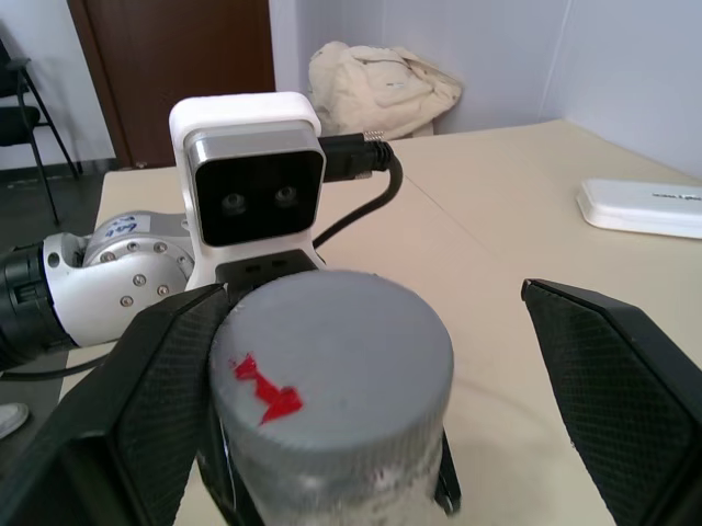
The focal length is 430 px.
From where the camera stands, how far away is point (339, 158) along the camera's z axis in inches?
6.18

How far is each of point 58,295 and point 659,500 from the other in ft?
0.71

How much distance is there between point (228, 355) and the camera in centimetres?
8.4

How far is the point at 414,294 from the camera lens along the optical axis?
0.308 feet

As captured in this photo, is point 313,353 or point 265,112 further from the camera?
point 265,112

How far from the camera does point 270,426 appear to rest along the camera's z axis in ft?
0.23

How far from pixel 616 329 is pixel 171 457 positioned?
0.241 ft

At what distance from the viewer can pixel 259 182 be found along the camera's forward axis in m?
0.13

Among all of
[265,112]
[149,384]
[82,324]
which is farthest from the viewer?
[82,324]

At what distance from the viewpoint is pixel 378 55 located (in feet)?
3.56

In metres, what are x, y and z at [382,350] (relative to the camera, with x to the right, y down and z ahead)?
(0.007, 0.017, 0.080)

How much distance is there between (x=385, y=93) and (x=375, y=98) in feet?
0.09

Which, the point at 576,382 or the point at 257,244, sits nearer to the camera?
the point at 576,382

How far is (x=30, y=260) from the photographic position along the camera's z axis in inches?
7.63

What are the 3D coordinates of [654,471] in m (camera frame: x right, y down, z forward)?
(0.044, 0.031, 0.062)

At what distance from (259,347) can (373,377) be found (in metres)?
0.02

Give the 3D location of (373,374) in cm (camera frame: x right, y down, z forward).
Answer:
(0.5, 2.1, 7.6)

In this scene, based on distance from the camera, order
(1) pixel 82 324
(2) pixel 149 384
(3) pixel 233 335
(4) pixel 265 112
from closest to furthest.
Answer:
(2) pixel 149 384 → (3) pixel 233 335 → (4) pixel 265 112 → (1) pixel 82 324

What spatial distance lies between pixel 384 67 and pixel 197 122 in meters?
1.05

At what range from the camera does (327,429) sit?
0.07 m

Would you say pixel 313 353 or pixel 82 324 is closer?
pixel 313 353

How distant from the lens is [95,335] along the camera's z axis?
203 mm

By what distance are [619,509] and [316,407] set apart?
0.05 meters
